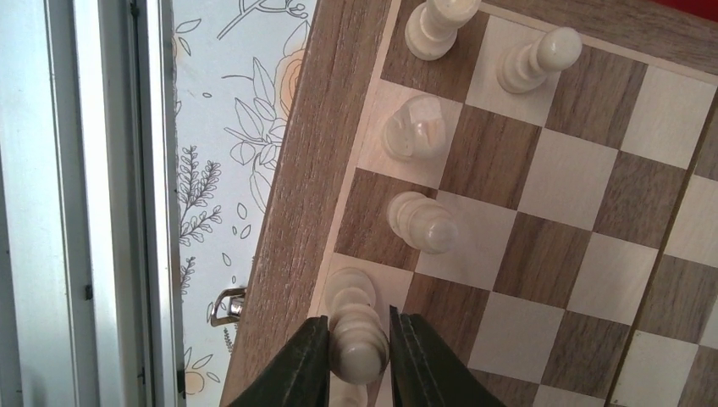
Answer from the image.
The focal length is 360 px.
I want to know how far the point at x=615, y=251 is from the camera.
roughly 13.4 cm
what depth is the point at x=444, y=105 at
roughly 12.4 cm
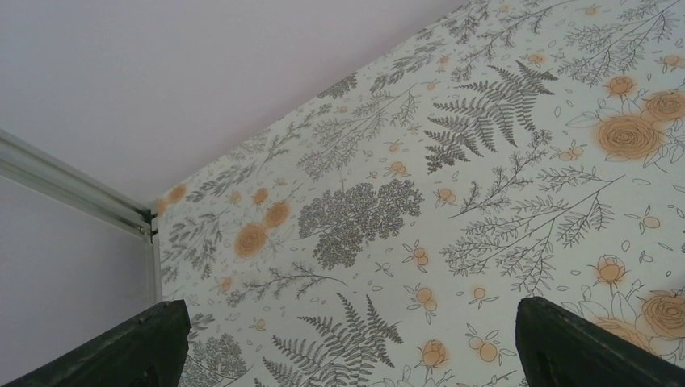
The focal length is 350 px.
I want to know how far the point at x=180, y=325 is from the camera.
roughly 9.2 cm
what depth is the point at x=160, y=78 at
roughly 39.0 cm
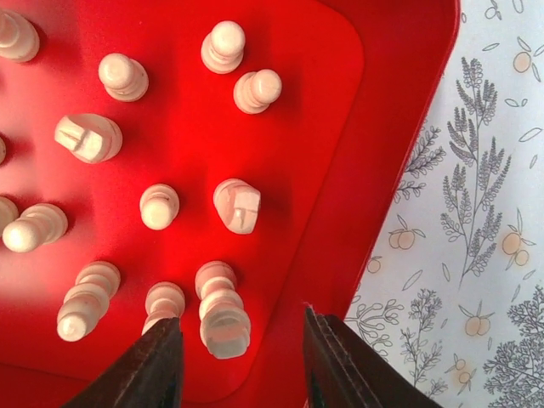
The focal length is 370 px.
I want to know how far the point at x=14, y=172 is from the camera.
roughly 13.1 cm
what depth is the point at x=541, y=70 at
roughly 18.3 cm
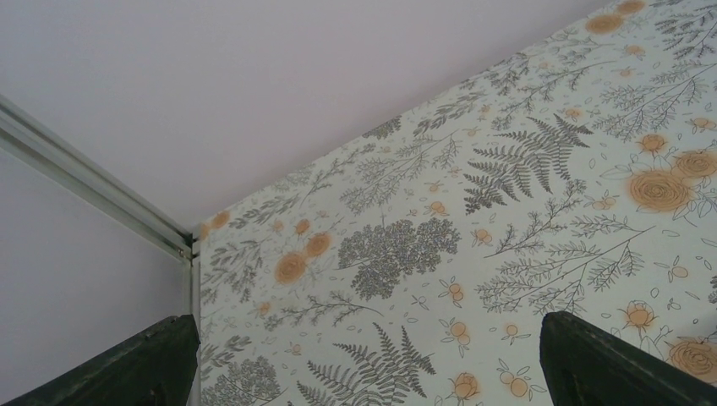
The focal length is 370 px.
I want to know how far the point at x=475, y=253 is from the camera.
roughly 34.5 cm
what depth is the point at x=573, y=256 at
roughly 31.0 cm
